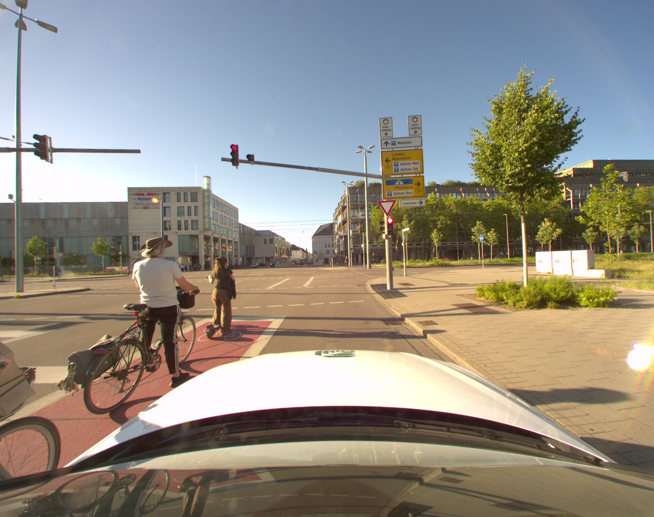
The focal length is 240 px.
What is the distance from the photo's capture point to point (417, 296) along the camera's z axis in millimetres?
8785

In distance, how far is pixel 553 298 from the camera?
6.26 metres

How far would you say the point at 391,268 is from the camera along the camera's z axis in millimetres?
27547

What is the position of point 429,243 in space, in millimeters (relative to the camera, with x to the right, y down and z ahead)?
(27503, -3775, 68518)

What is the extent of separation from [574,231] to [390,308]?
275ft

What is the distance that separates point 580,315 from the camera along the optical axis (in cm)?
516

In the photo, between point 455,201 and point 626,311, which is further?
point 455,201

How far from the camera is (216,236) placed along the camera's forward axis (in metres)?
70.1

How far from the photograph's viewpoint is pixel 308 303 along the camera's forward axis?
8.23 meters

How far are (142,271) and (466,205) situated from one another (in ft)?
211

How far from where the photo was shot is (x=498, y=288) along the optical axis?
23.2ft

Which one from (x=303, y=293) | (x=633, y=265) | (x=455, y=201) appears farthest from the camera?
(x=455, y=201)

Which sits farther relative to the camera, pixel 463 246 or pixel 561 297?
pixel 463 246

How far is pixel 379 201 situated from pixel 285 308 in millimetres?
6649

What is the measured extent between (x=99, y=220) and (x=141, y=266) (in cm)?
7951

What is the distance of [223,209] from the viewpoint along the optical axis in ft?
247

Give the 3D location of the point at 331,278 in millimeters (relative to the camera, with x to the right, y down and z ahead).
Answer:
(-30, 1589, 18361)

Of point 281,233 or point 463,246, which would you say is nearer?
point 281,233

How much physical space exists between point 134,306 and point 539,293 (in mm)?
8488

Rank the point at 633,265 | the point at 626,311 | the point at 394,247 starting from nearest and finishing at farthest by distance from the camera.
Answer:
the point at 626,311, the point at 633,265, the point at 394,247

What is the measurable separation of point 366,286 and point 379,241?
5107cm

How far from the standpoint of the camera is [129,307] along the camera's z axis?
109 inches

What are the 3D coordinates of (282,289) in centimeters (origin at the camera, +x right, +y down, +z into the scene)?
(-243, 159, 1208)
